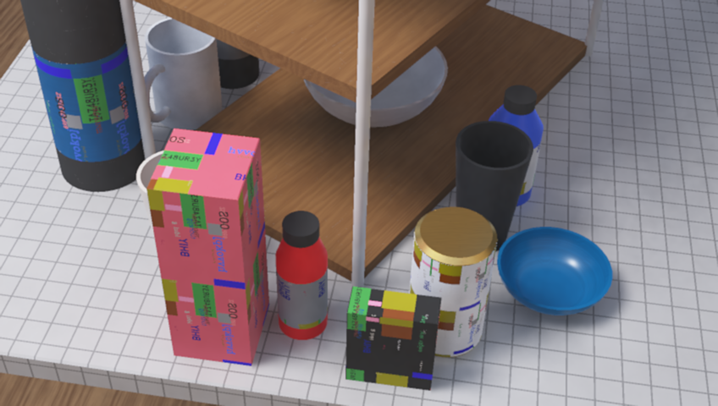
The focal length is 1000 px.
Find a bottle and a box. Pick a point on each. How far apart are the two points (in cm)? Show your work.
Bottle: pixel (301, 277), depth ≈ 81.6 cm
Box: pixel (391, 337), depth ≈ 79.4 cm
Offset in the image plane ≈ 8.6 cm
Depth offset = 81.6 − 79.4 = 2.2 cm
Total distance = √(offset in the image plane² + depth offset²) = √(8.6² + 2.2²) = 8.9 cm
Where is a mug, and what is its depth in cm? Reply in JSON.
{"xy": [182, 75], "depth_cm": 102.9}
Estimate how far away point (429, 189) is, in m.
1.00
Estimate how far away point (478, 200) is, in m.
0.90
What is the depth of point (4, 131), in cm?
106.9
